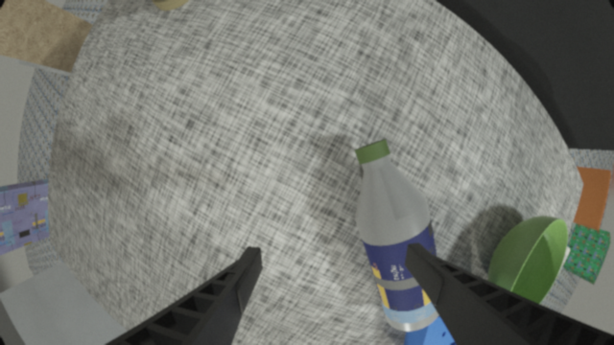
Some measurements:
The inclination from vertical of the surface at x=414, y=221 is 76 deg.
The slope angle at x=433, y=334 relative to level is 0 deg.
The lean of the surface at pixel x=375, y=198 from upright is 43 deg.
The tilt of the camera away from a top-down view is 5 deg.
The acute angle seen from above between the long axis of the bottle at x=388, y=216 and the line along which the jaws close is 70 deg.
